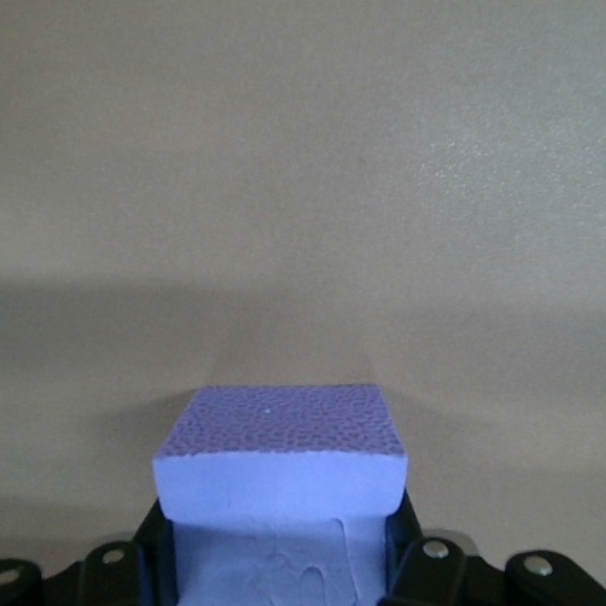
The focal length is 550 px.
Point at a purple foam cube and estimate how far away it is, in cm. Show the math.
Location: (300, 453)
Edges: (154, 457), (404, 452)
Span in pixels = √((404 − 154)² + (457 − 452)²) = 250 px
Actual span ≈ 5.6 cm
Depth = focal length × actual span ÷ span in pixels = 550 × 5.6 ÷ 250 = 12.3 cm
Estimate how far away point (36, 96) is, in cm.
17.3
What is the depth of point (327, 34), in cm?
17.4
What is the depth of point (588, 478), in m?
0.19
